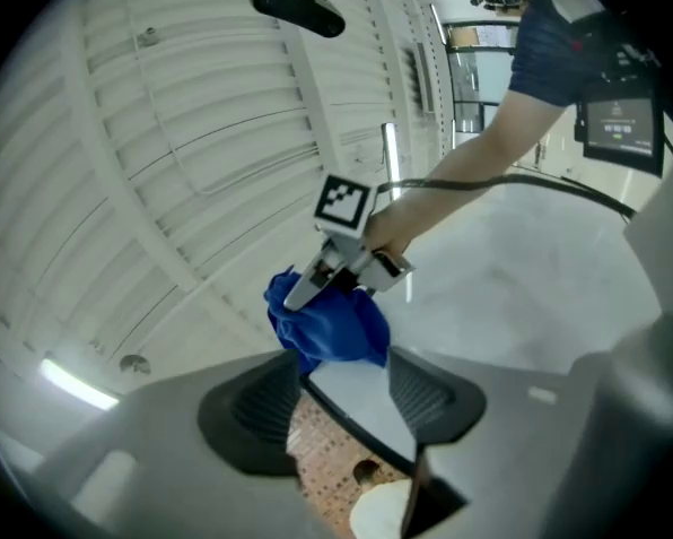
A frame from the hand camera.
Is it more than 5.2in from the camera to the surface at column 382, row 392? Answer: Yep.
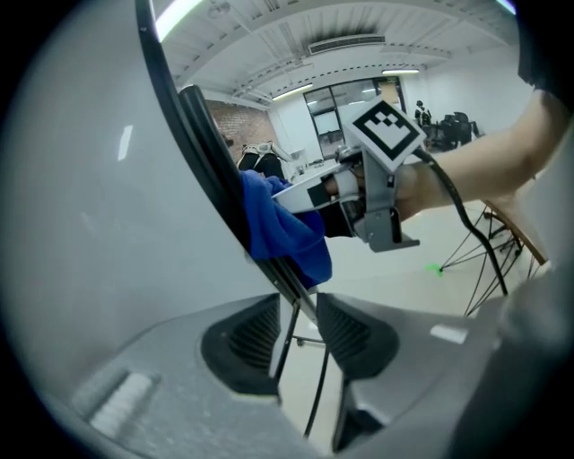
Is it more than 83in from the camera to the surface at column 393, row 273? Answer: Nope.
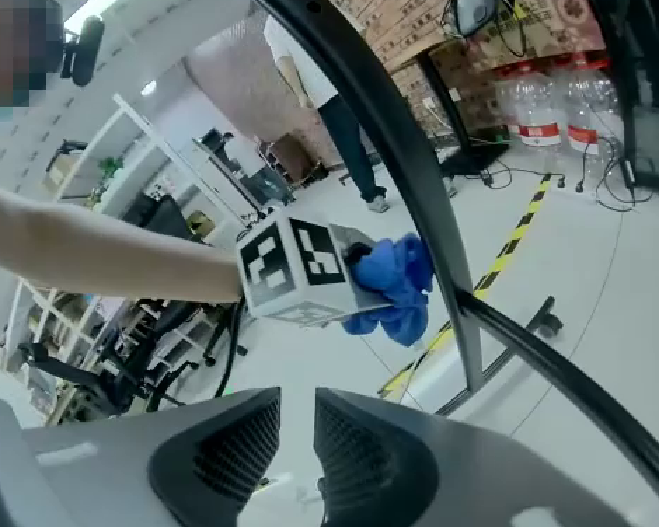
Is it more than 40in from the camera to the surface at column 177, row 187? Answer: Yep.
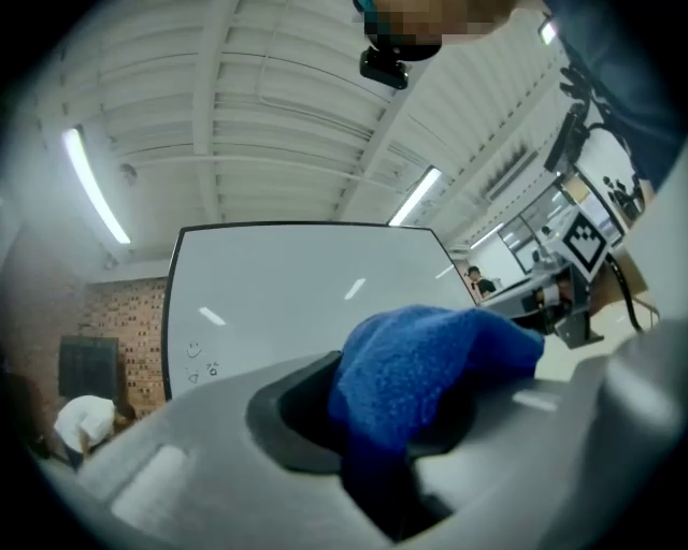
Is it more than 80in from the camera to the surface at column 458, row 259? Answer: Yep.
